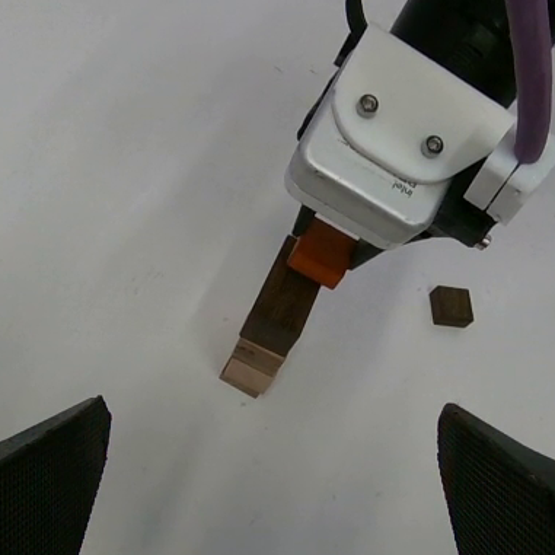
Q: Give the lateral move that would center the gripper on the tan block at (252, 372). Answer in cm.
A: Just about 2.1 centimeters to the left.
Q: distance camera the tan block at (252, 372)
Answer in cm.
A: I'd estimate 36.5 centimeters.
Q: Q: how far are the fingertips from the dark block at (280, 305)? Answer in cm.
A: approx 16.7 centimeters
